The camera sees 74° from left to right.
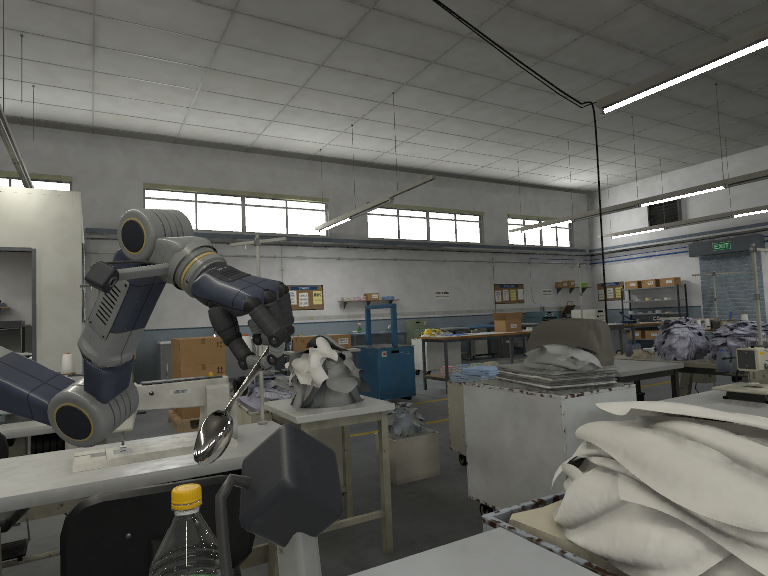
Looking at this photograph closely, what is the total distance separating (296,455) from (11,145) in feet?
20.878

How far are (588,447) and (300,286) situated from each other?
10.380 meters

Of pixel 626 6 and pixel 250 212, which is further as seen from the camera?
pixel 250 212

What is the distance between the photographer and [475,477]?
296.6cm

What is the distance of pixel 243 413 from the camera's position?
10.241 ft

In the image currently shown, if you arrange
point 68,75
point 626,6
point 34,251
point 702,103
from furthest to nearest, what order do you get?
point 702,103 → point 68,75 → point 626,6 → point 34,251

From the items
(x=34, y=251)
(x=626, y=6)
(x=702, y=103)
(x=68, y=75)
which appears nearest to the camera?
(x=34, y=251)

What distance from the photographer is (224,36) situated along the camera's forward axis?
21.094ft

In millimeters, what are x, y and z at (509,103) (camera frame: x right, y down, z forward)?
(2173, -3194, 8866)

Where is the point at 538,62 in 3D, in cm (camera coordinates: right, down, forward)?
(224.1, -327.1, 742.8)

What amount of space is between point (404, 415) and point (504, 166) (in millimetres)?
10159

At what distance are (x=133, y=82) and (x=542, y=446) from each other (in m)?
7.725

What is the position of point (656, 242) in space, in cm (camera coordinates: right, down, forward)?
(755.9, -126.2, 1420.5)

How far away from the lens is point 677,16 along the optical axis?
640.5 centimetres

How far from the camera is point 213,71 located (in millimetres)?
7315

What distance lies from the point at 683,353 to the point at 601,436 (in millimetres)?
3596

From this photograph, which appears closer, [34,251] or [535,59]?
[34,251]

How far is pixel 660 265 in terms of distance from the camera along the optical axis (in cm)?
1411.1

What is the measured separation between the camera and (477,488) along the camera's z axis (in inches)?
116.20

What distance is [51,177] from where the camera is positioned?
901.9 centimetres

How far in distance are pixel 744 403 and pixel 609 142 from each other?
33.414 feet

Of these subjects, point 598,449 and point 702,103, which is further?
point 702,103

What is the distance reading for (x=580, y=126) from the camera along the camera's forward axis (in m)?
10.137
